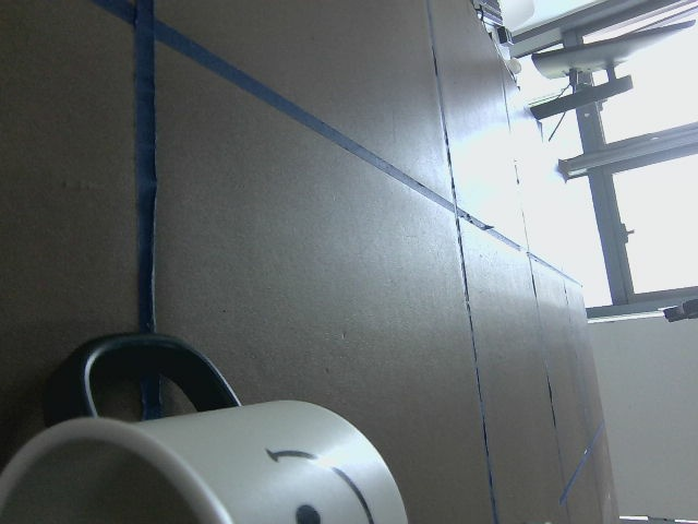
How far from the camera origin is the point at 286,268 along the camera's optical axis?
0.27 m

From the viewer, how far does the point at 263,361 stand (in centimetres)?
24.5

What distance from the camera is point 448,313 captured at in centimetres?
48.0

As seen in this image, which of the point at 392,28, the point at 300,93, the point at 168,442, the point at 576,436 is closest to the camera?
the point at 168,442

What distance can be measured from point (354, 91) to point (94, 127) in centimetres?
23.4

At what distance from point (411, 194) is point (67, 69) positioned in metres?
0.31

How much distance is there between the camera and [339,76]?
365mm

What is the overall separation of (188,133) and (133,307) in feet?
0.28

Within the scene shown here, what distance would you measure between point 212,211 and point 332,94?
0.523 ft

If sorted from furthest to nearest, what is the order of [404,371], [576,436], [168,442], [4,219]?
[576,436], [404,371], [4,219], [168,442]

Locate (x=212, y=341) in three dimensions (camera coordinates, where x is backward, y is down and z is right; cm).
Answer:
(-21.9, 3.3, -5.9)

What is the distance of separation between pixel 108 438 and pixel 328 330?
0.607ft

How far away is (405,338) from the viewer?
0.39 metres

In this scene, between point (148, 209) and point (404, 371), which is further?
point (404, 371)

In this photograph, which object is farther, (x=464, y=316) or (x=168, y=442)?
(x=464, y=316)

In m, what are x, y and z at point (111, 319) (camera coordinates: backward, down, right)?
(-0.181, 0.020, -0.085)

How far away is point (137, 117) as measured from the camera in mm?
205

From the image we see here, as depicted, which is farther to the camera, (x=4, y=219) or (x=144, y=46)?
(x=144, y=46)

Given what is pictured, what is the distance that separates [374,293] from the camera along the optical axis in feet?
1.17

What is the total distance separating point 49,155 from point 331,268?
0.566ft

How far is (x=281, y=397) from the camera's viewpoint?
253mm

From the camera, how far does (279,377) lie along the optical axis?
0.833ft

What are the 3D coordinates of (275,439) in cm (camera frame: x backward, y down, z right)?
(-13.8, 4.8, -2.0)
